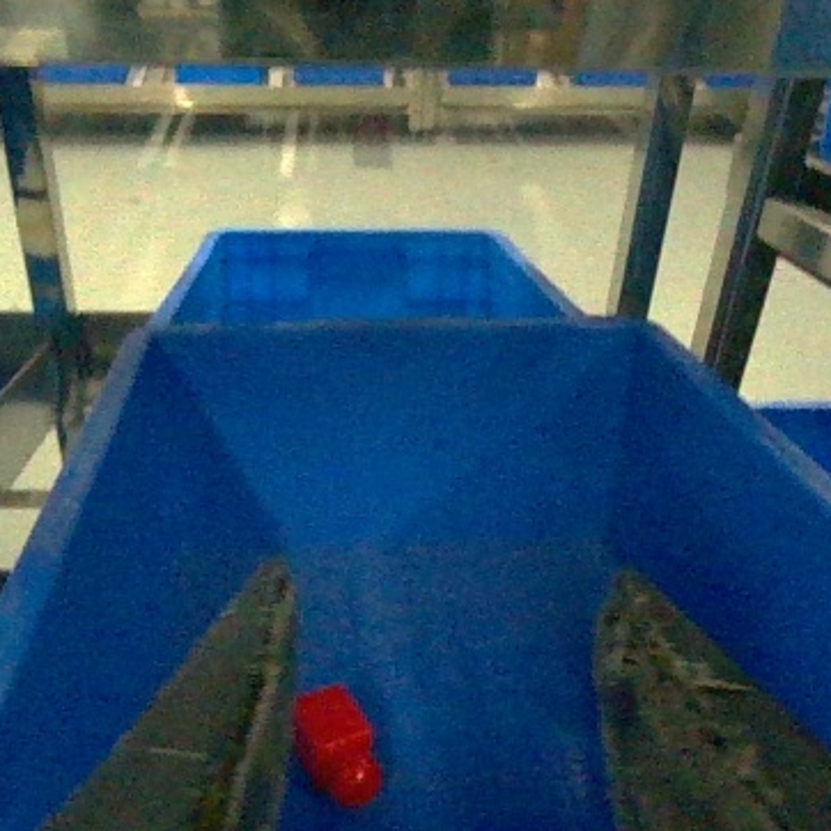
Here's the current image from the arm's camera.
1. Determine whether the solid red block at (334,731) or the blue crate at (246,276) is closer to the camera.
the solid red block
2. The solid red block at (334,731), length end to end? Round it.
roughly 2 in
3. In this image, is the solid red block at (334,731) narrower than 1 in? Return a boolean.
false
